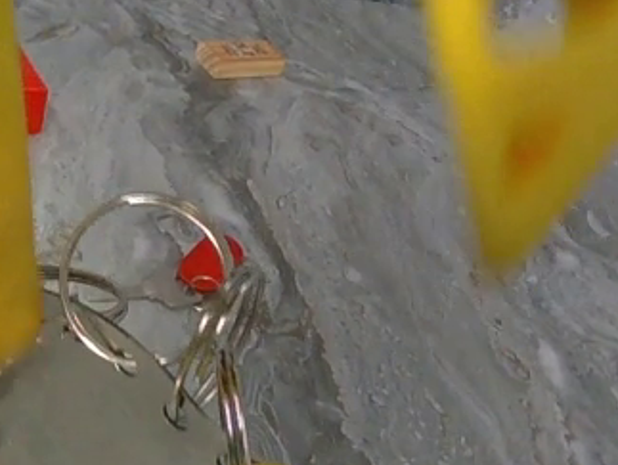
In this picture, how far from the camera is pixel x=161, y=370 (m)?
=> Close to 0.298 meters.
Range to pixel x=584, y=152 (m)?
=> Roughly 0.063 meters from the viewpoint.
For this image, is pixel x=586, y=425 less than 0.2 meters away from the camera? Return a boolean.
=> false
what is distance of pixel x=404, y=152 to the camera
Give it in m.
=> Maybe 0.536 meters.
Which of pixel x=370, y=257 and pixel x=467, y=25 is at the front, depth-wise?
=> Closer: pixel x=467, y=25
